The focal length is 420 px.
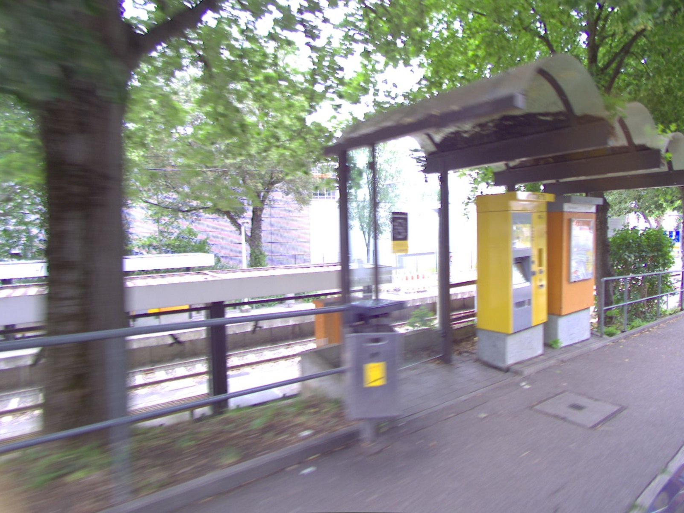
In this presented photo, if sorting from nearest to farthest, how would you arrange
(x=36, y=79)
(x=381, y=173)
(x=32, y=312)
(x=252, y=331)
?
1. (x=36, y=79)
2. (x=381, y=173)
3. (x=32, y=312)
4. (x=252, y=331)

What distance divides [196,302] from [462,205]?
4282 centimetres

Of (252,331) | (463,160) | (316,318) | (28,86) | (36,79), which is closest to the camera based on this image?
(36,79)

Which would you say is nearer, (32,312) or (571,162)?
(571,162)

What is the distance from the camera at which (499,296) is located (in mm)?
4857

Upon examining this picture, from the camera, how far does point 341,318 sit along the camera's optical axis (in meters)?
9.90

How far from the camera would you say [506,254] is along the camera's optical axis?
4772mm

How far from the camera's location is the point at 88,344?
48.3 ft

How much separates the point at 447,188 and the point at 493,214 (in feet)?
2.02

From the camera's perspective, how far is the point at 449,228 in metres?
4.85

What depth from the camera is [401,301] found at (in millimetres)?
21259

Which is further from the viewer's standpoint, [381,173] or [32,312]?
[32,312]

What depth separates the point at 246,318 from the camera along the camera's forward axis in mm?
18175

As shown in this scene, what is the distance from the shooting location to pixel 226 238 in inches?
1460

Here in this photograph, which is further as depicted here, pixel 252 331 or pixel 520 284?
pixel 252 331

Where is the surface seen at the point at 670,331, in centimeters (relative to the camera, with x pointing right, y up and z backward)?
(565, -123, -711)

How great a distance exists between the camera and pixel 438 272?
11116 mm

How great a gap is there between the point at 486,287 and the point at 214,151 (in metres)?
5.34

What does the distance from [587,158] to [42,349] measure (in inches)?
640

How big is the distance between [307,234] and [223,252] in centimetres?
738

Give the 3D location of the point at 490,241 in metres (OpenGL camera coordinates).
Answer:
(1.74, 0.17, -4.91)

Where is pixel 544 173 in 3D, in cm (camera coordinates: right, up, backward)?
(262, 103, -539)

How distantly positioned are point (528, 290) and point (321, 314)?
5579 mm
